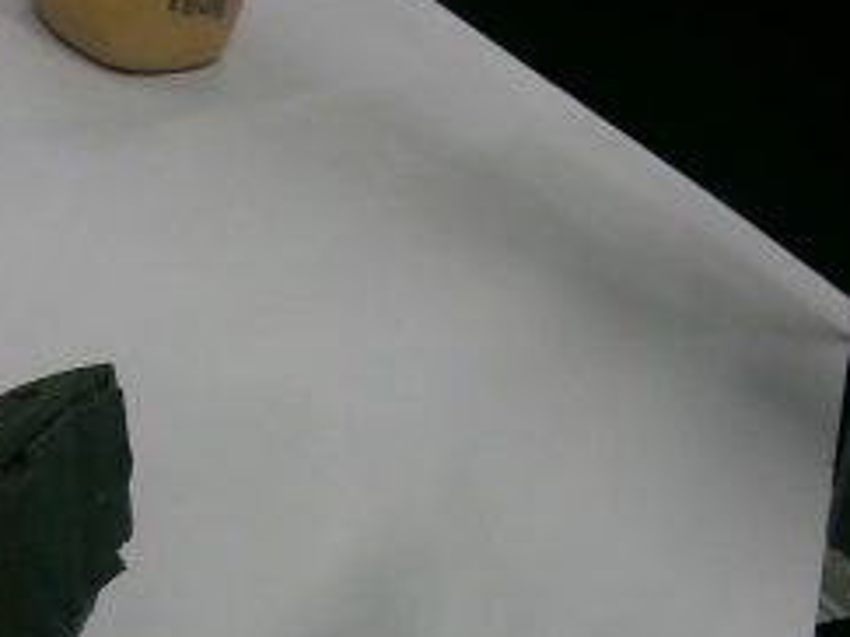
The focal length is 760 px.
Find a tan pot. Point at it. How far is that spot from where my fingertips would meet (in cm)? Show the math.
Where the fingertips would meet: pixel (478, 418), depth ~ 11.2 cm
Tan pot: pixel (138, 8), depth ~ 28.3 cm
Ahead = object depth - fingertip depth = 28.3 - 11.2 = 17.1 cm
Right of the fingertips ~ -11.1 cm
Down from the fingertips ~ -14.4 cm
Straight-line distance = sqrt(ahead**2 + right**2 + down**2) = sqrt(17.1**2 + (-11.1)**2 + (-14.4)**2) = 25.0 cm
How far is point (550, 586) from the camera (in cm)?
21.3
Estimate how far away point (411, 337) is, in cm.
26.4
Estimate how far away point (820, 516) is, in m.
0.299
